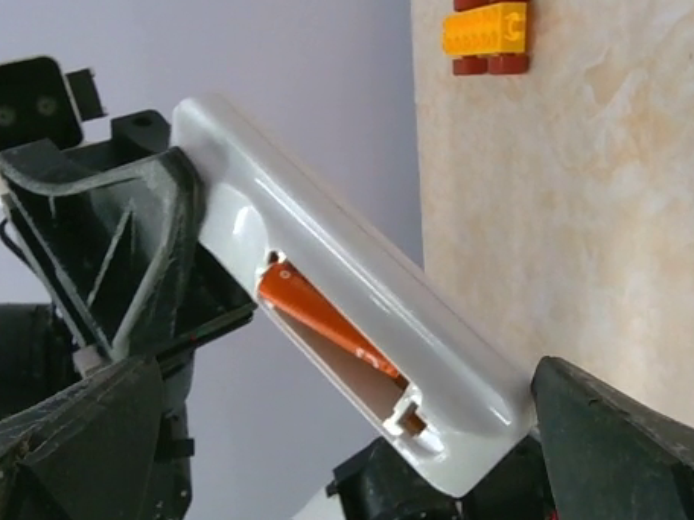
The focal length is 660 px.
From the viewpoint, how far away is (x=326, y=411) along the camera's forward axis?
773 mm

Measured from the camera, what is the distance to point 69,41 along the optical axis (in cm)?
66.1

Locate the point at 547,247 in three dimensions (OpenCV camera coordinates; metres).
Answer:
(0.142, -0.009, 0.463)

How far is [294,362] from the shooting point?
0.757 meters

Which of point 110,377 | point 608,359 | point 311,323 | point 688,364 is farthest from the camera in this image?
point 608,359

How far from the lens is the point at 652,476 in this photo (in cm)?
8.8

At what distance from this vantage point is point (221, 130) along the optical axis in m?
0.181

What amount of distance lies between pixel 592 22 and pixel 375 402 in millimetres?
315

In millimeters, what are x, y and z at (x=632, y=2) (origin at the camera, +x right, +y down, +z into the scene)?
(154, -139, 352)

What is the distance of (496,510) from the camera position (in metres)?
0.456

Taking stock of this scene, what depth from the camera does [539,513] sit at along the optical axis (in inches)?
18.26

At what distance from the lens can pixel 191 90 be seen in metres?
0.693

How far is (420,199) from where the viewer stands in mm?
703

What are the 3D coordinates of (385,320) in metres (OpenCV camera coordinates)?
(0.009, 0.014, 0.157)

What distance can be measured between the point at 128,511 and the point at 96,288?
11.5 cm

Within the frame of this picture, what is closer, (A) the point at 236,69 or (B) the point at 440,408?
(B) the point at 440,408

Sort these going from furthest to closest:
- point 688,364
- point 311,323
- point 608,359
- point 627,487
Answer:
point 608,359 > point 688,364 > point 311,323 > point 627,487

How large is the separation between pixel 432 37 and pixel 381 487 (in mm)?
416

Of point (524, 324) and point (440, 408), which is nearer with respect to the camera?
point (440, 408)

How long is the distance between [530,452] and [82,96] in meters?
0.385

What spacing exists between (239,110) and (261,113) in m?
0.540

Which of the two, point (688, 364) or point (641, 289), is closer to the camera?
point (688, 364)

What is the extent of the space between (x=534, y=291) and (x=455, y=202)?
0.505 feet
